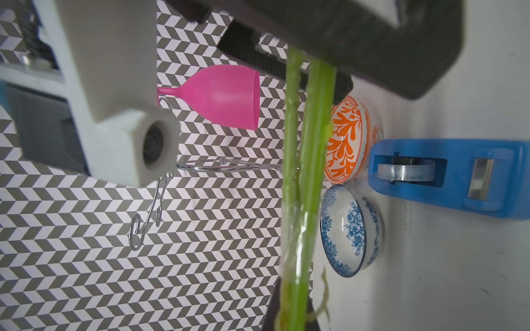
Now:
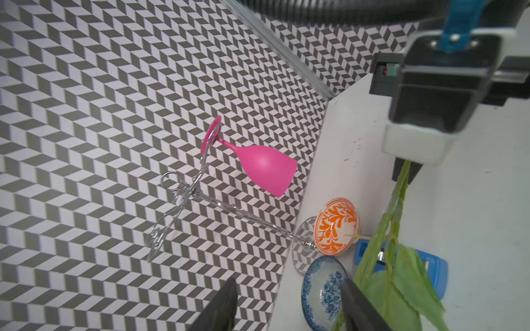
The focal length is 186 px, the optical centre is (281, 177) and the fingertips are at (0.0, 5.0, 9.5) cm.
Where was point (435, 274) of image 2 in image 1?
[514, 179]
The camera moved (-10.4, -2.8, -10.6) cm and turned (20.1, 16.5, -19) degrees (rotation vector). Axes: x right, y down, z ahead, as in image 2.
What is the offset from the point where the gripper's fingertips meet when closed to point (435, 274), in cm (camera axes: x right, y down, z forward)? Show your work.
In image 1: (514, 179)
Lens distortion: small, but non-square pixels can throw off triangulation
Estimated depth ≈ 23.9 cm
Right of the camera ≈ 19.8 cm
Down from the camera ≈ 11.6 cm
From the fingertips = (right, down, depth) - fingertips = (19.8, 11.6, 23.9) - (0.0, 5.0, 9.5) = (19.8, 6.6, 14.4) cm
Between the fingers? no
